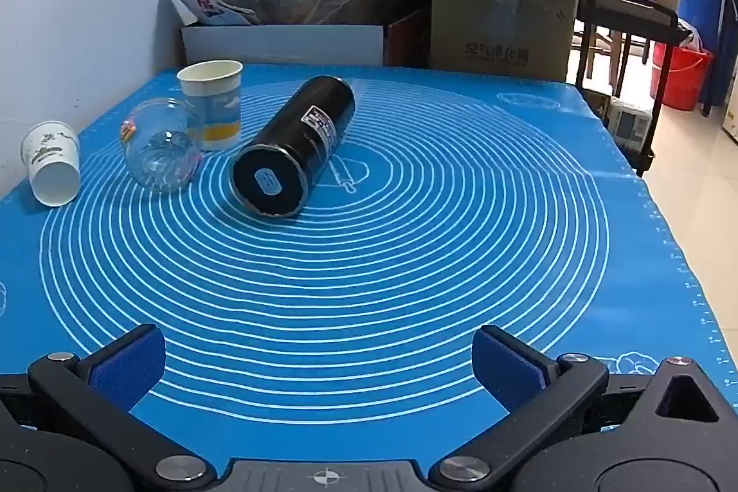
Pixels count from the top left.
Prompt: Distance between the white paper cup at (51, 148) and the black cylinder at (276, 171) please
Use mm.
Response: They're about 238 mm apart.

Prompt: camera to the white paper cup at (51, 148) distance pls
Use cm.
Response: It's about 41.2 cm away.

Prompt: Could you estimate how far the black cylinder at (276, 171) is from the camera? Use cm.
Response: Somewhere near 37.4 cm.

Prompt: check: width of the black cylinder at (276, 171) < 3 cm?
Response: No

